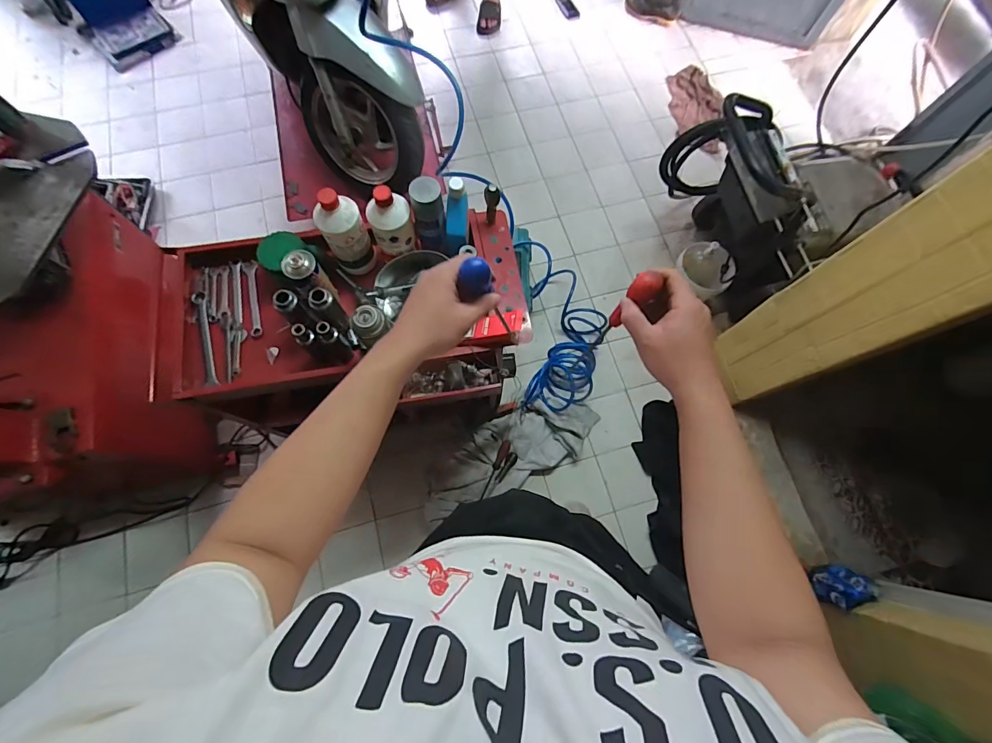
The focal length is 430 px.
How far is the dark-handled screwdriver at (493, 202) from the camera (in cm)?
94.2
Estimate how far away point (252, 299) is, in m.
0.956
